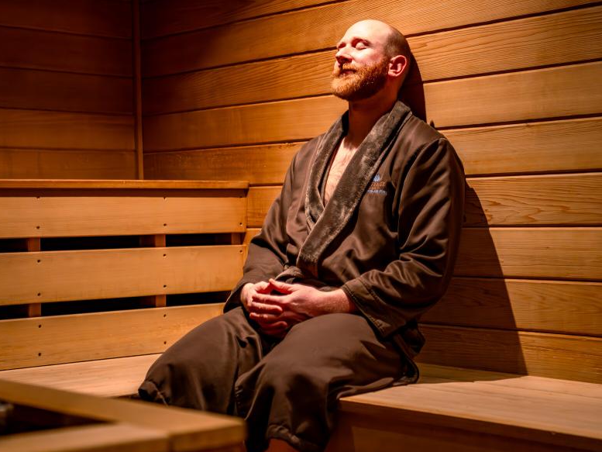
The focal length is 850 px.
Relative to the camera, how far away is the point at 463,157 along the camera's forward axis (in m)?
2.87

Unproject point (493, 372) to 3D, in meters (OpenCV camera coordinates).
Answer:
(0.64, 0.48, 2.81)

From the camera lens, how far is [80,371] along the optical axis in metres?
2.94

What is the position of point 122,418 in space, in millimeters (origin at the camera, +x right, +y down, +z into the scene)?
(-216, 233, 1029)

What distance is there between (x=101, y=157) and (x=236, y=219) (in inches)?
31.3

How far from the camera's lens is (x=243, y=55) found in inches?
140

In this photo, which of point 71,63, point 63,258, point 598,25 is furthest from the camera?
point 71,63

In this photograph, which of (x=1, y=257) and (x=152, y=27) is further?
(x=152, y=27)

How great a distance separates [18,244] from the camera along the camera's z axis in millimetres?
3049

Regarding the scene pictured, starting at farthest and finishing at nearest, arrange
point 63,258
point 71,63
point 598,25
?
1. point 71,63
2. point 63,258
3. point 598,25

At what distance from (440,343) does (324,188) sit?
674 mm

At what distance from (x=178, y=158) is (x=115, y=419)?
9.51ft

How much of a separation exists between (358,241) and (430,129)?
437 mm

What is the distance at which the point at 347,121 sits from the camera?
9.79 ft

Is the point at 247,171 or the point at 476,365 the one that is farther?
the point at 247,171

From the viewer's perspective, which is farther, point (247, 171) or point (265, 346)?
point (247, 171)

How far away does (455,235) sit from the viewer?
8.36 feet

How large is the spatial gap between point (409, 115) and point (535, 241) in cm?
58

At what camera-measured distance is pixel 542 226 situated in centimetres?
271

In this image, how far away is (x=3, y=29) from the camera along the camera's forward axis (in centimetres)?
362

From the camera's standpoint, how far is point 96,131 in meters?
3.87

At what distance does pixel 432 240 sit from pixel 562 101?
63 cm

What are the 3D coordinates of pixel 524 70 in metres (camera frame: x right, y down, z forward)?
(0.72, -0.50, 2.73)
